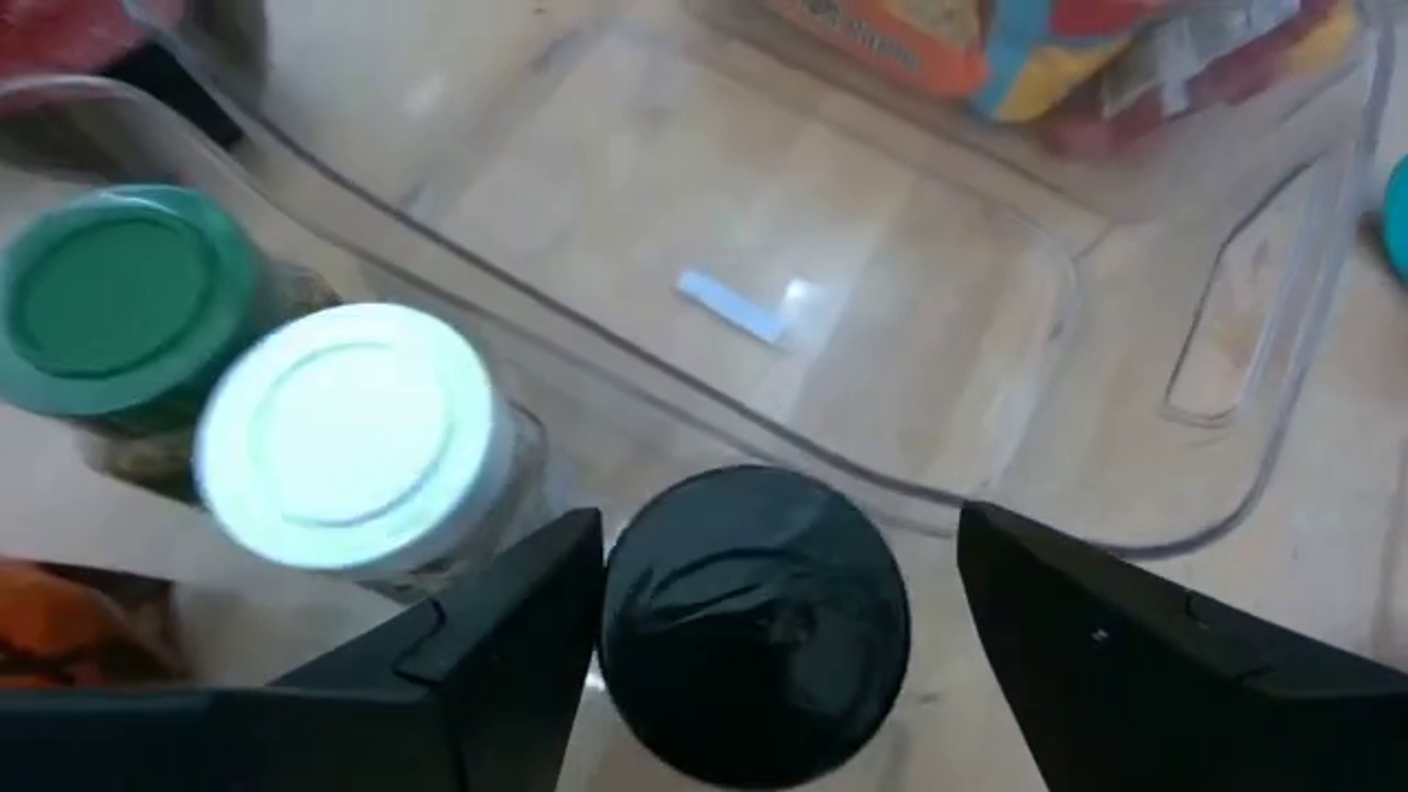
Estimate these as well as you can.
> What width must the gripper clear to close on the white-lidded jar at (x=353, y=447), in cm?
Roughly 4.4 cm.
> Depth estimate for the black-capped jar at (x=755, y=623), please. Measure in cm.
Close to 8.7 cm.
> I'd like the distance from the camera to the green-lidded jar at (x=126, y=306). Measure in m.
Roughly 0.116 m from the viewpoint.
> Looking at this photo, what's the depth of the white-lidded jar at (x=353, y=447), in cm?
It's about 11.0 cm away.
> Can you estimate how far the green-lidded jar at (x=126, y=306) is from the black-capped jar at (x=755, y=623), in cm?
Around 11.4 cm, point to point.
